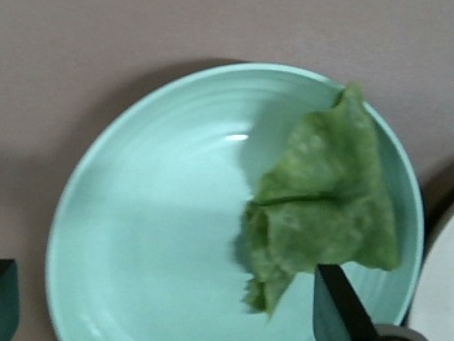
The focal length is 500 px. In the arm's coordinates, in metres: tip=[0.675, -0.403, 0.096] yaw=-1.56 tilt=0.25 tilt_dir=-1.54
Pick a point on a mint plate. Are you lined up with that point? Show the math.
Mint plate: at (142, 261)
Spot straight below the gripper: (134, 208)
Offset right in the picture ≈ 0.004 m
Offset up in the picture ≈ -0.028 m
Picture right, in the arm's axes = (cos(yaw), sin(yaw)) = (cos(-1.56), sin(-1.56)) = (0.011, -1.000)
Picture up, in the arm's axes = (-sin(yaw), cos(yaw)) = (1.000, 0.011)
Move = offset right × picture right + offset up × picture up = 0.004 × (0.011, -1.000) + (-0.028) × (1.000, 0.011) = (-0.028, -0.004) m
New position = tip + move = (0.675, -0.403) + (-0.028, -0.004) = (0.647, -0.407) m
Distance to move = √((-0.028)² + (-0.004)²) = 0.028 m
Lined up (within 0.02 m)? 0.028 ≥ 0.02, so no
